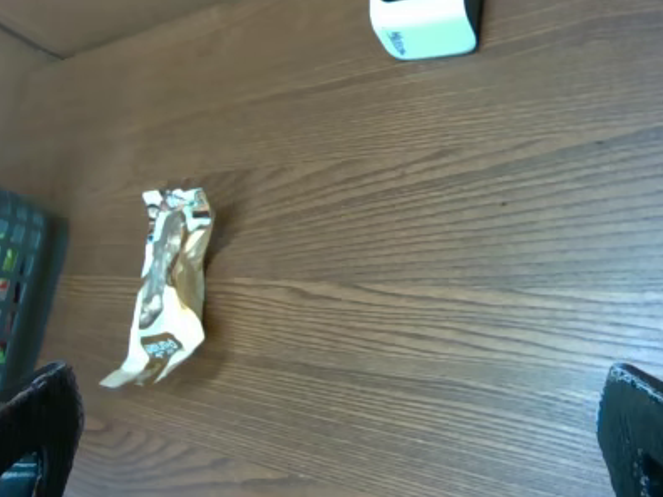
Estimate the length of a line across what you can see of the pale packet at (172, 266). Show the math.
True span ≈ 19.9 cm
Opposite edges: (147, 380), (190, 190)
Span in the image = sqrt((190 - 147)^2 + (380 - 190)^2) = 195 px
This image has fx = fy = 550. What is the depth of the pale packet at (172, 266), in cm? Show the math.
Depth = focal length * true span / span in the image = 550 * 19.9 / 195 = 56.1 cm
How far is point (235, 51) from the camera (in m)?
0.685
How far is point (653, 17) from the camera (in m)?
0.412
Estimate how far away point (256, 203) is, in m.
0.576
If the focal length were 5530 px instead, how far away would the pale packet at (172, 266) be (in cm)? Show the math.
Depth = focal length * true span / span in the image = 5530 * 19.9 / 195 = 564.3 cm
